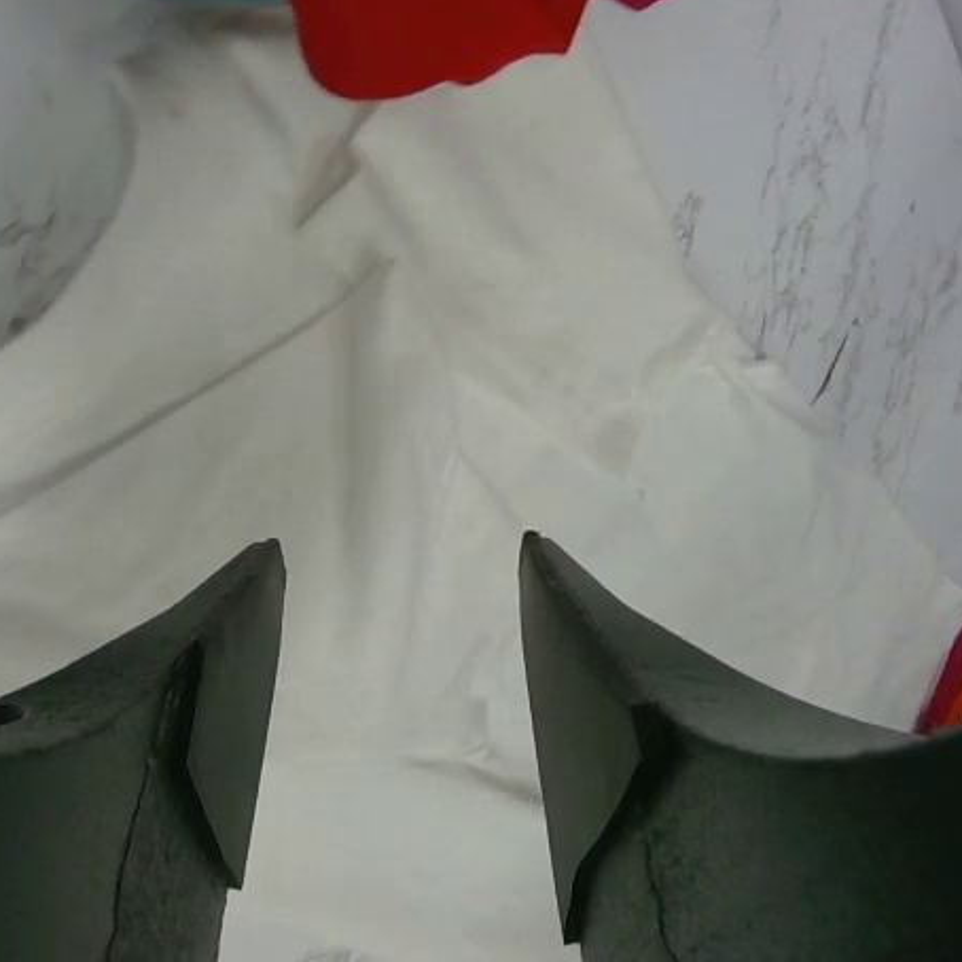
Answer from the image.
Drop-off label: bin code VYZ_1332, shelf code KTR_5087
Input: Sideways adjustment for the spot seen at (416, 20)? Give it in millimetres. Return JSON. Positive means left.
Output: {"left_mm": -4}
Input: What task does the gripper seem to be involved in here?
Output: It seems to be handling pieces of fabric or clothing, perhaps to pick up, fold or sort them.
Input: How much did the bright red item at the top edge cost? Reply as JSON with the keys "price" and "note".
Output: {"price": null, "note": "The photo can't show what it cost."}
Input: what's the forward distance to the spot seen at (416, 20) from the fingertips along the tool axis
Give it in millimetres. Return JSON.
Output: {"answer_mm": 107}
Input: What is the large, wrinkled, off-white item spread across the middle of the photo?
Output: It is a piece of cloth that looks like a garment.
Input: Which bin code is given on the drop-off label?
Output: The bin code is VYZ_1332.
